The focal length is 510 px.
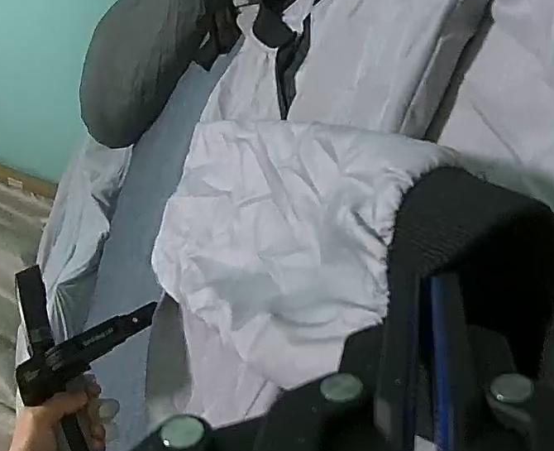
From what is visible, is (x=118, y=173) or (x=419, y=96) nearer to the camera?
(x=419, y=96)

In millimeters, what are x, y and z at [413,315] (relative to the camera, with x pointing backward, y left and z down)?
(-103, -28, 19)

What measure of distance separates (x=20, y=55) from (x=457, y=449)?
1854mm

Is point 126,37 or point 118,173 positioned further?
point 118,173

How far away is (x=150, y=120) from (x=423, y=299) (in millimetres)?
1254

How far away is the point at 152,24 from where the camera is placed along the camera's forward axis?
3.566 ft

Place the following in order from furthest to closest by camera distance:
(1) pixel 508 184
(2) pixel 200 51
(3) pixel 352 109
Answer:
(2) pixel 200 51, (3) pixel 352 109, (1) pixel 508 184

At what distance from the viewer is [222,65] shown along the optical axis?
0.856m

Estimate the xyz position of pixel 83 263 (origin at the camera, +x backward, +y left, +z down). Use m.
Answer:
(-1.304, 0.528, 0.114)

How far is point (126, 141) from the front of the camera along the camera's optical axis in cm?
137.9

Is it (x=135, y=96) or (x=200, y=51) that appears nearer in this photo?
(x=200, y=51)

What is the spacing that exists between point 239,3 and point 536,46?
2.050 ft

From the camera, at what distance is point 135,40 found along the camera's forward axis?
1140 millimetres

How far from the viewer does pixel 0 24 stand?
4.739 feet

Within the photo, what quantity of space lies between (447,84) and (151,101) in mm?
1066

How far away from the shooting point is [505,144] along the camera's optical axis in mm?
205

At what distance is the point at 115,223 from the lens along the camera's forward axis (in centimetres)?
127.4

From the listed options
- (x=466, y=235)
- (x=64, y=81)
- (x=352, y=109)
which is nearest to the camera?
(x=466, y=235)

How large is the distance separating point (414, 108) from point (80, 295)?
1196 mm

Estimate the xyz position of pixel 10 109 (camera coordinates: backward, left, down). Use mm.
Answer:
(-1773, 1084, -394)

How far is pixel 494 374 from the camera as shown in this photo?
0.085 m

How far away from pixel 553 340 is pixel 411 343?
84mm

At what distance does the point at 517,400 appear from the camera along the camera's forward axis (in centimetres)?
7.2
